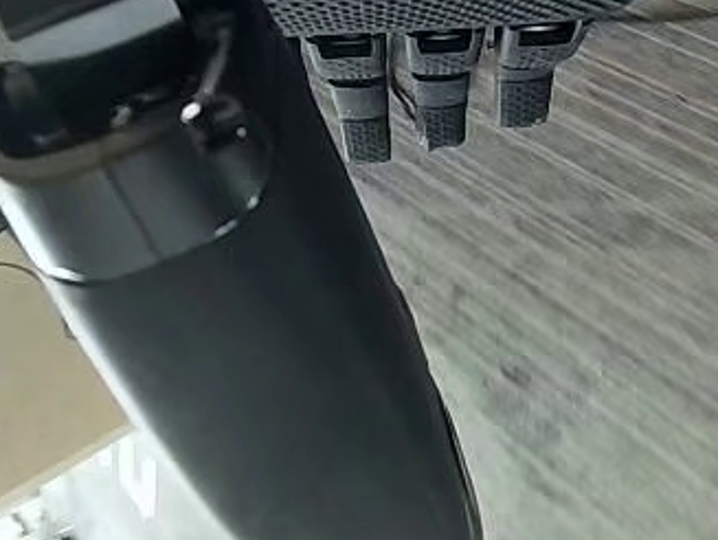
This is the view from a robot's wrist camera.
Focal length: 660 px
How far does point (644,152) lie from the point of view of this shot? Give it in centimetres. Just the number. 66
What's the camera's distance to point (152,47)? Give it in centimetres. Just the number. 6
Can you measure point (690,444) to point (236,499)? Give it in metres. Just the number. 0.79
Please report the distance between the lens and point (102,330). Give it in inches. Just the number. 3
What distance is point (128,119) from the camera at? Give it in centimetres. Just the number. 6
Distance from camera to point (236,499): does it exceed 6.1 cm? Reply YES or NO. YES
